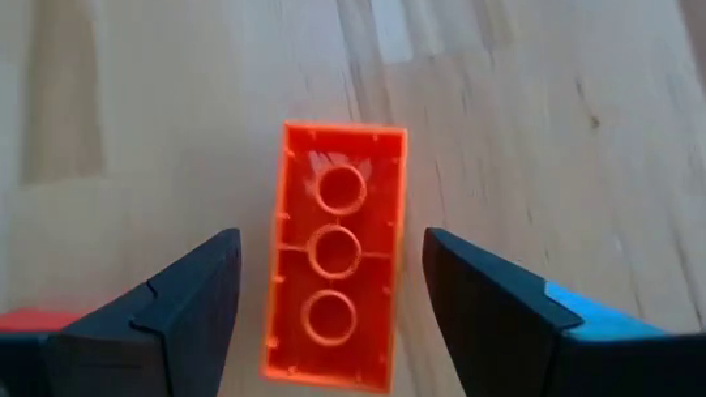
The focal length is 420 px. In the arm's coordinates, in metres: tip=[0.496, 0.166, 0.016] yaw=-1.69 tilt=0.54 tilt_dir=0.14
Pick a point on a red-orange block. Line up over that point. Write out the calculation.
Red-orange block: pixel (336, 273)
Going straight down, the gripper lands at: (336, 245)
Gap right in the picture ≈ 0.001 m
Gap up in the picture ≈ -0.007 m
Picture right, in the arm's axes = (cos(yaw), sin(yaw)) = (cos(-1.69), sin(-1.69)) = (-0.119, -0.993)
Picture up, in the arm's axes = (-sin(yaw), cos(yaw)) = (0.993, -0.119)
Move = gap right × picture right + gap up × picture up = 0.001 × (-0.119, -0.993) + (-0.007) × (0.993, -0.119) = (-0.007, 0.000) m
Goal = tip + move = (0.496, 0.166) + (-0.007, 0.000) = (0.489, 0.166) m
Length of the move = √((-0.007)² + 0.000²) = 0.007 m
Lined up to begin with (within 0.02 m)? 0.007 < 0.02, so yes
